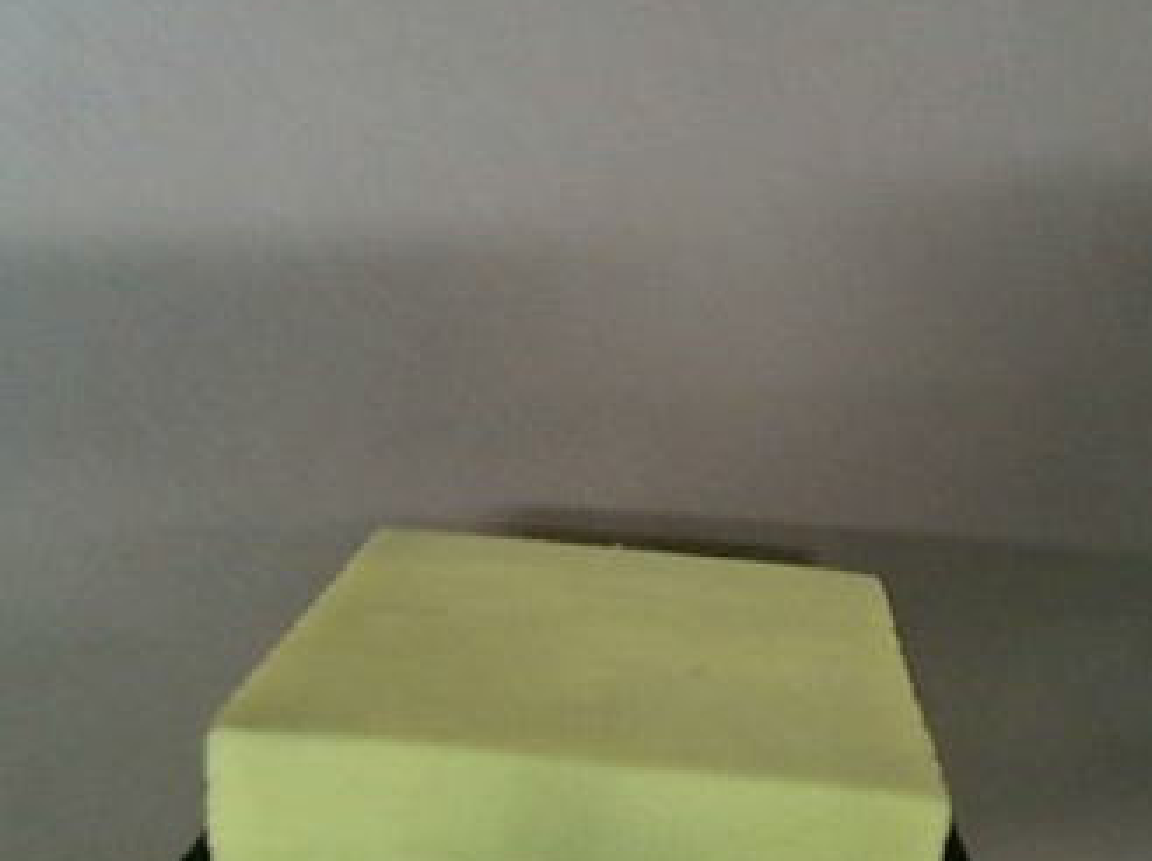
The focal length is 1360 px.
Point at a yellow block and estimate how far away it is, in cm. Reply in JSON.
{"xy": [576, 824], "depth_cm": 11.3}
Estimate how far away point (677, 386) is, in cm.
18.4
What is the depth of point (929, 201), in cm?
17.9
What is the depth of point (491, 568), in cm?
15.6
